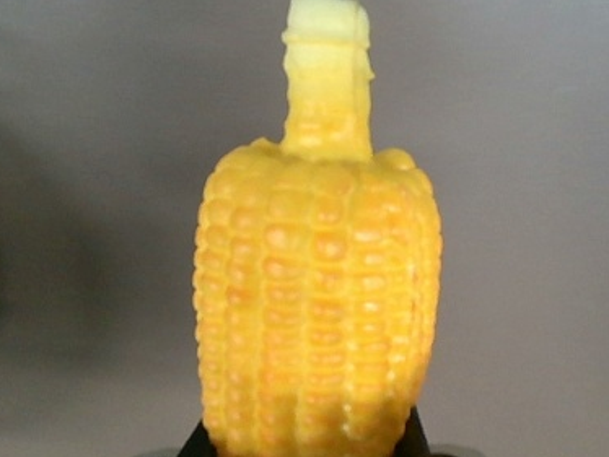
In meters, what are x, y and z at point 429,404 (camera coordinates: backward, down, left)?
(-0.405, 0.112, -0.080)

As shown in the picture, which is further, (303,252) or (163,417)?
(163,417)

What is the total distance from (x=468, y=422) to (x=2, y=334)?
312 mm

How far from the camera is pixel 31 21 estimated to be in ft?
1.136

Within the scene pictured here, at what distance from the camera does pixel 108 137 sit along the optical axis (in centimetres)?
36.7

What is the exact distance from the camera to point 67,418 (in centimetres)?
46.1

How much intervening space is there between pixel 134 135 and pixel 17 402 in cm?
22.5

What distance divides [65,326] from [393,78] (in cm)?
26.7

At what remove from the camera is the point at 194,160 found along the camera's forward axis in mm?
363

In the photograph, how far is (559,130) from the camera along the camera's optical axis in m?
0.320

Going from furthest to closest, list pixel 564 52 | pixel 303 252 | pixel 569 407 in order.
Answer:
pixel 569 407, pixel 564 52, pixel 303 252

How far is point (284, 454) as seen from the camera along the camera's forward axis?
118mm

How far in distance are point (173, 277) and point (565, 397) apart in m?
0.254

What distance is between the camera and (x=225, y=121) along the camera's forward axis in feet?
1.149

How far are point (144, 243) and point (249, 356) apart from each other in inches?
11.44

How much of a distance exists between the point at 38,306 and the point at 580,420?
35.4cm

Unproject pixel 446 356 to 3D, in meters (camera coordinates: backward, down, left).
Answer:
(-0.389, 0.079, -0.088)

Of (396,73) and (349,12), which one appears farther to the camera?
(396,73)

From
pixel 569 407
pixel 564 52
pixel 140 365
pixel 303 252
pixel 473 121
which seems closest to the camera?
pixel 303 252

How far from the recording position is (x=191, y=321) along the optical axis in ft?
1.345

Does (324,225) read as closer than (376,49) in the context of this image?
Yes

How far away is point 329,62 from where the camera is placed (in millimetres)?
121

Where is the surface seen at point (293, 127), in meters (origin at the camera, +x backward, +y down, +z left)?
(-0.124, -0.020, 0.002)
